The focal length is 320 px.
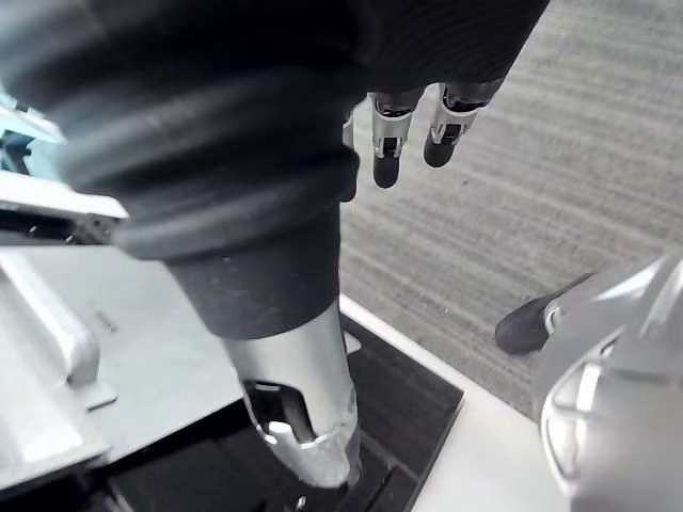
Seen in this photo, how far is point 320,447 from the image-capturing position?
81mm

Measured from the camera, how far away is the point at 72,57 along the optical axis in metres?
0.04

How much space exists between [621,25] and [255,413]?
801mm

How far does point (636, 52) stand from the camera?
0.51m

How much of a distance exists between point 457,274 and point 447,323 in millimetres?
96

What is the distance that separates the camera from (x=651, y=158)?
0.49 metres

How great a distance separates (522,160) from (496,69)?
1.957 feet

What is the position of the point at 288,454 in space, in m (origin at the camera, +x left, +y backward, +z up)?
(0.011, -0.082, -0.047)

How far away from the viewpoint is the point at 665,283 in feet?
0.29

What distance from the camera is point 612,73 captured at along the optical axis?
0.52 meters

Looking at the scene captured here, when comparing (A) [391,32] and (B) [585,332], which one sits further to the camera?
(B) [585,332]

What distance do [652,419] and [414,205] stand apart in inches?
23.18

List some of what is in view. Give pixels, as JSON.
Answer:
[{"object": "dishwasher door", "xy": [129, 396]}]

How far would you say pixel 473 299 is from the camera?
23.63 inches

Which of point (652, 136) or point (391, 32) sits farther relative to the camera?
point (652, 136)

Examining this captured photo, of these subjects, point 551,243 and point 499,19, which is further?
point 551,243

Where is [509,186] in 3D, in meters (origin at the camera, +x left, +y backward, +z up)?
(-0.321, -0.584, 0.151)

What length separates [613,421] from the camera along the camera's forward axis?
0.393ft
